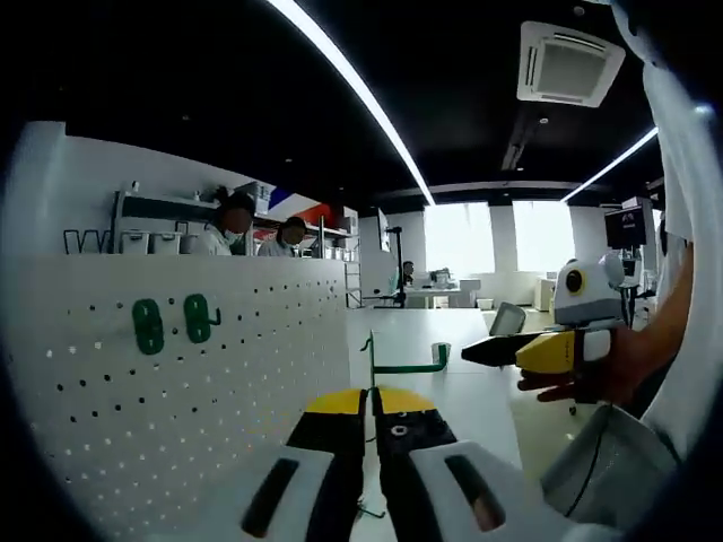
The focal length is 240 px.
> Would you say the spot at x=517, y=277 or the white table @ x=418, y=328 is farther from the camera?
spot at x=517, y=277
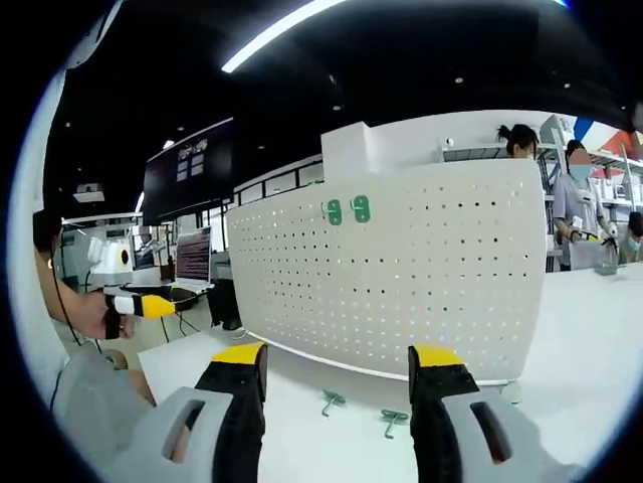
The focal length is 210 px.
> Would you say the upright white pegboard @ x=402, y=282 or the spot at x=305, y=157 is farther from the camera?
spot at x=305, y=157
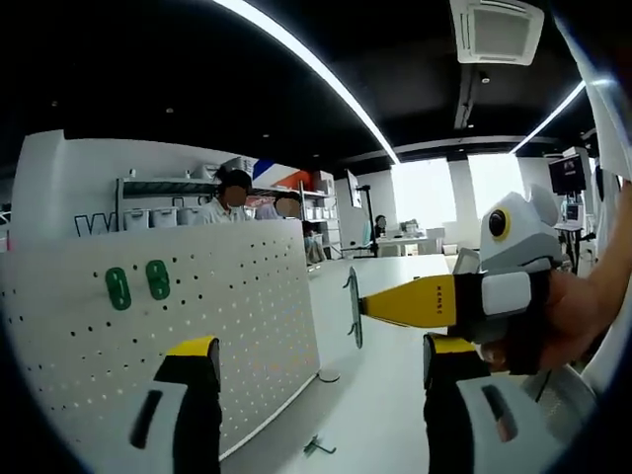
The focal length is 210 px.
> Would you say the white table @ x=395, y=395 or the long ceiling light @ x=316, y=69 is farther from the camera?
long ceiling light
